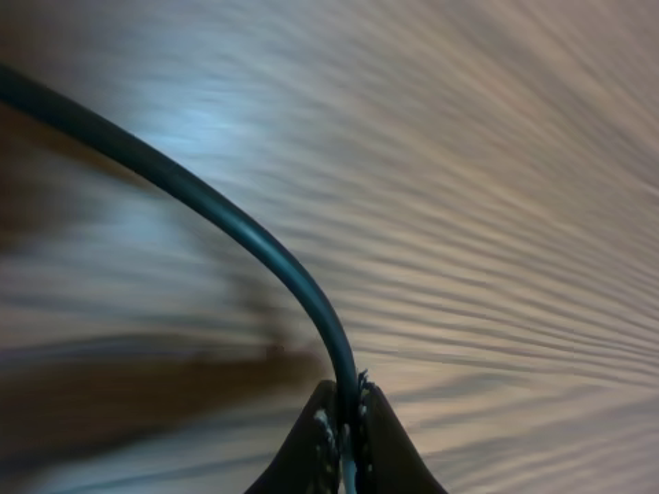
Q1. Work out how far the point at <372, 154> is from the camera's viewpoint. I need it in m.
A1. 0.102 m.

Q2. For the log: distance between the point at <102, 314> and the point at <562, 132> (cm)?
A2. 13.3 cm.

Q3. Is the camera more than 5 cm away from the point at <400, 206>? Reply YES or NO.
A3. YES.

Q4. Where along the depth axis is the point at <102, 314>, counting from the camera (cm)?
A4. 8.0 cm.

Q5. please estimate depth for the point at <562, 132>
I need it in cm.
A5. 13.4 cm.

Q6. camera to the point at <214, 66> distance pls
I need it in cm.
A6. 8.1 cm.

